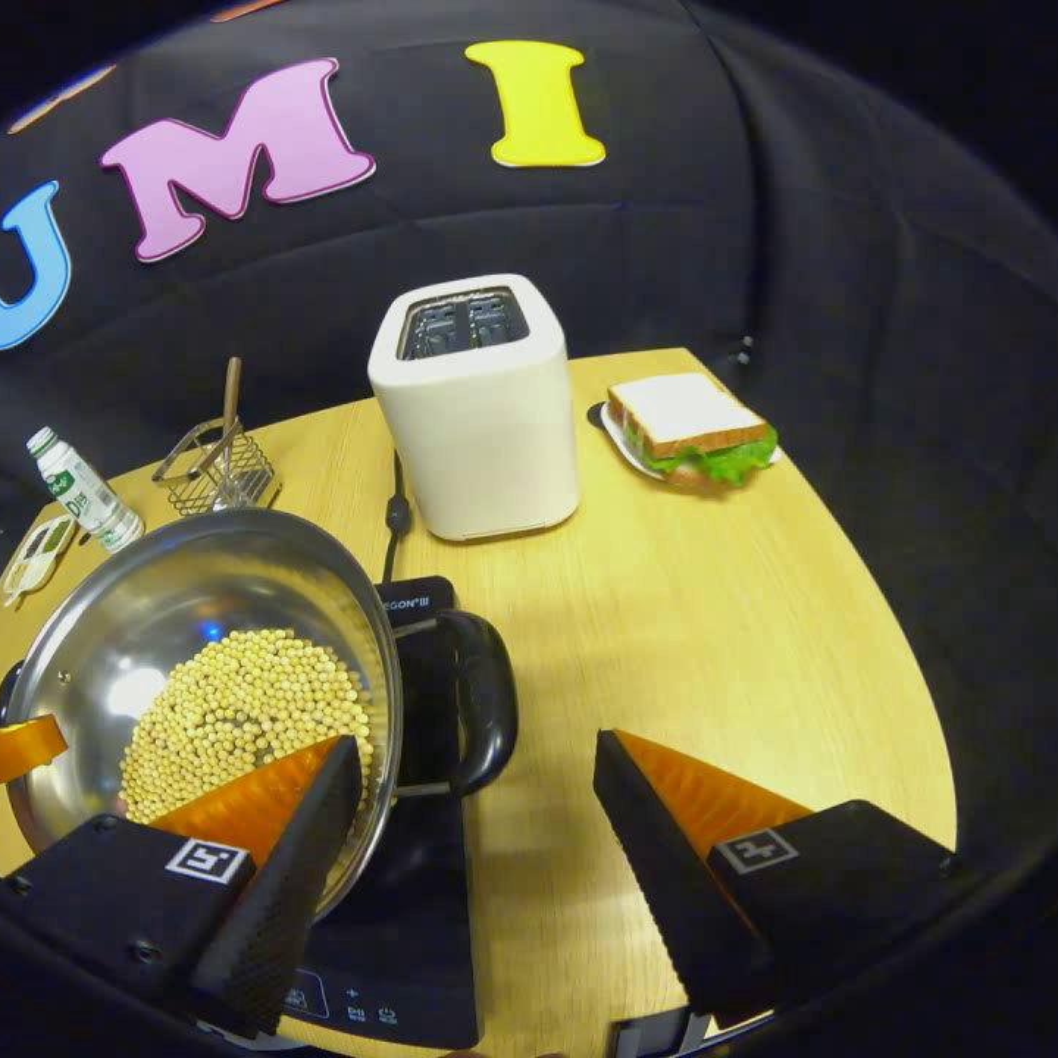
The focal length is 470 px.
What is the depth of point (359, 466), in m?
0.484
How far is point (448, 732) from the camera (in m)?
0.222
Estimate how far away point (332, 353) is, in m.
0.667
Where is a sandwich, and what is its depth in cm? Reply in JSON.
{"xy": [700, 438], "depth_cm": 32.7}
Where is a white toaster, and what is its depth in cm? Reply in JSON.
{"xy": [472, 384], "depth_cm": 25.7}
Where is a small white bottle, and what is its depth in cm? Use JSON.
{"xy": [112, 523], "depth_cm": 46.2}
